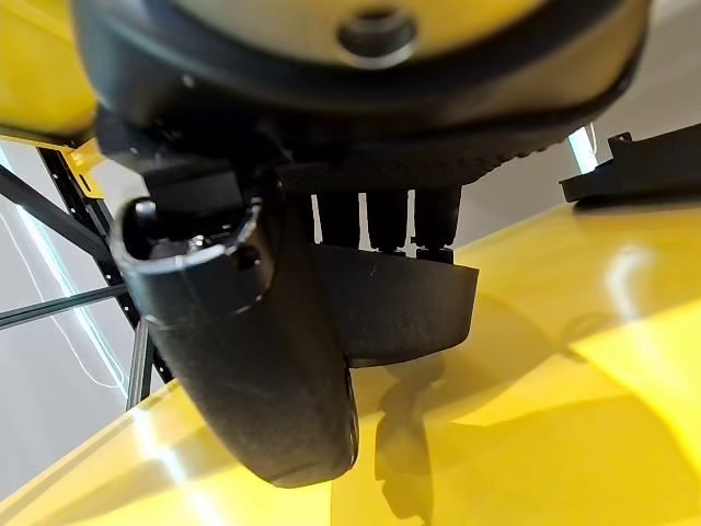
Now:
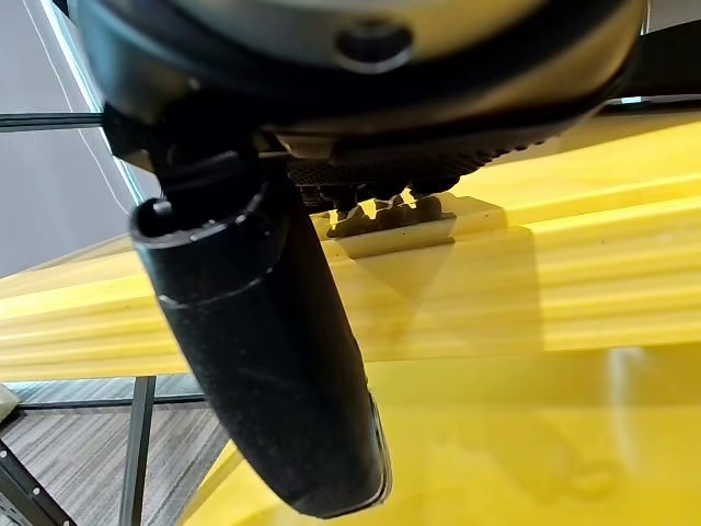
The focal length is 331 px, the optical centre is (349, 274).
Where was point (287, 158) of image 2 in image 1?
on the gripper
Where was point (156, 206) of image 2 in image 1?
on the gripper
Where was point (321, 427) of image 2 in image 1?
on the gripper
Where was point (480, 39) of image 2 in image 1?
on the gripper
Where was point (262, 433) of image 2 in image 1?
on the gripper
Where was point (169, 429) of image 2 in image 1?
out of view
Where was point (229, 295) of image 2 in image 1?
on the gripper
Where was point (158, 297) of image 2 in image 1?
on the gripper
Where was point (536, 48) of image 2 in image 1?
on the gripper
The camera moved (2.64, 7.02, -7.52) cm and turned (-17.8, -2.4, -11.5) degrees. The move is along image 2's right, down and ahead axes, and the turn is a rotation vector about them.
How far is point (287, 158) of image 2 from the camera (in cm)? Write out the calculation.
Same point in image 1: it moves with the camera, so can't triangulate
Estimated depth ~ 6.1 cm
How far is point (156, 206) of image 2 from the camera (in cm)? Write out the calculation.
Same point in image 1: it moves with the camera, so can't triangulate
Estimated depth ~ 5.6 cm
